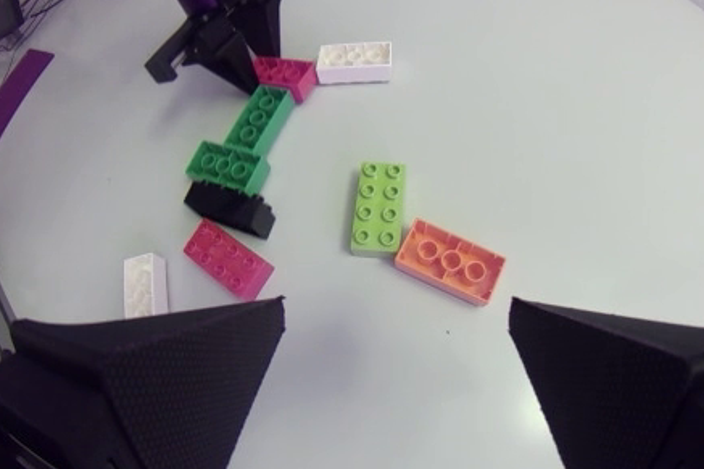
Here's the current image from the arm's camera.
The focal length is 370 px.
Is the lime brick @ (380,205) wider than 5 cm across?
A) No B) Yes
A

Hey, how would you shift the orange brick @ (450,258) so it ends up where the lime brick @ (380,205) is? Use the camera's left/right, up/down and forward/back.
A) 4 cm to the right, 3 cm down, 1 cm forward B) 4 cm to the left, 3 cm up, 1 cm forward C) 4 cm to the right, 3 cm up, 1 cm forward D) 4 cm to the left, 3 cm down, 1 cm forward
B

